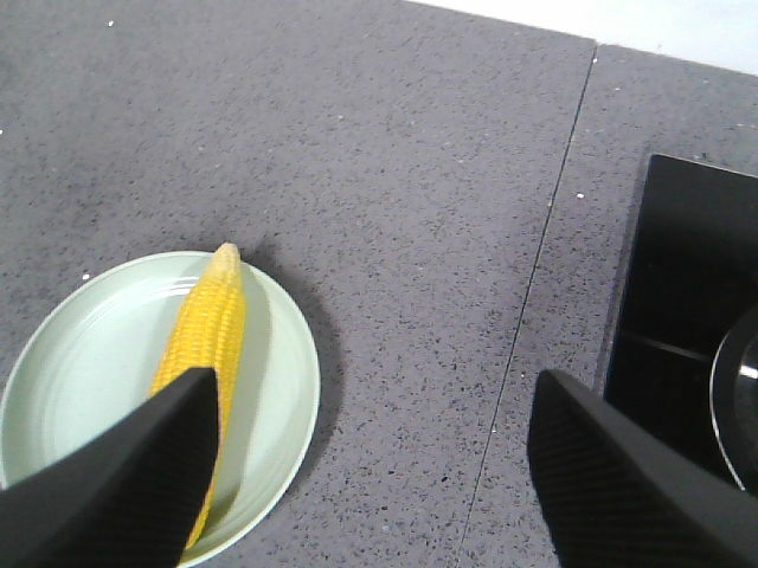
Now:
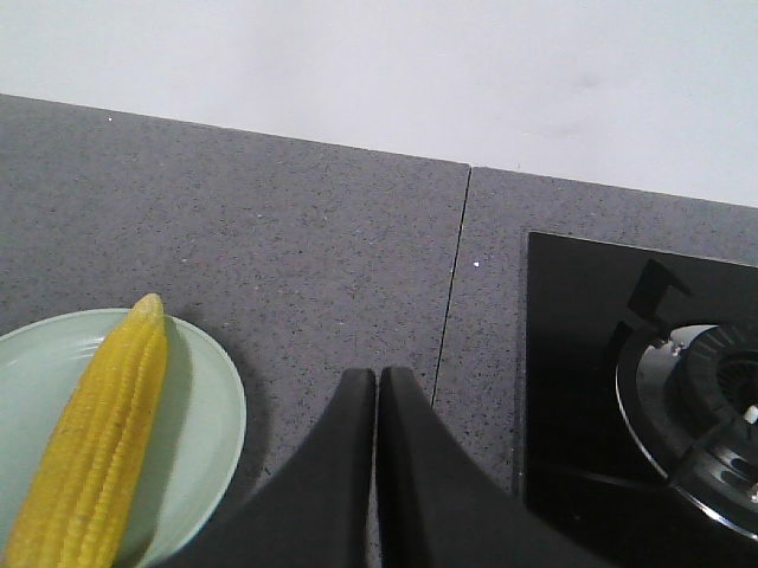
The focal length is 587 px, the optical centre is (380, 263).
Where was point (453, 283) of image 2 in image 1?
[548, 222]
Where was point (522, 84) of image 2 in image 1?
out of view
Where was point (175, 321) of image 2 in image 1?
[253, 271]
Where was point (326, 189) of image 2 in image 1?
[416, 80]
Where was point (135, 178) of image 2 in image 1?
[209, 58]
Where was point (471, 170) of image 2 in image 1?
[597, 50]
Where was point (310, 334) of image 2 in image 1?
[387, 279]
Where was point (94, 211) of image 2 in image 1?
[169, 105]
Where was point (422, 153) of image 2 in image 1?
[536, 23]
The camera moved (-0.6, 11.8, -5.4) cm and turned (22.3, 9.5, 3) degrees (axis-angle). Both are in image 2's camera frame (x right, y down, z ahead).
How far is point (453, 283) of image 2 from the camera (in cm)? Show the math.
In image 1: (548, 222)
Lens distortion: small
Without the rotation = (548, 222) rotated by (-22.3, -9.5, -3) degrees = (455, 448)
Parallax in y = 448 - 283 = 165 px
Pixels from centre = 448 - 263 = 185 px
Depth = (focal length * move down - pixels from centre * move ahead) / parallax = (587 * 11.8 - 185 * (-5.4)) / 165 = (6926.6 - (-999)) / 165 = 7925.6 / 165 = 48.0 cm
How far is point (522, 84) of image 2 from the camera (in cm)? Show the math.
In image 1: out of view, so can't triangulate
Estimated depth ≈ 55.3 cm
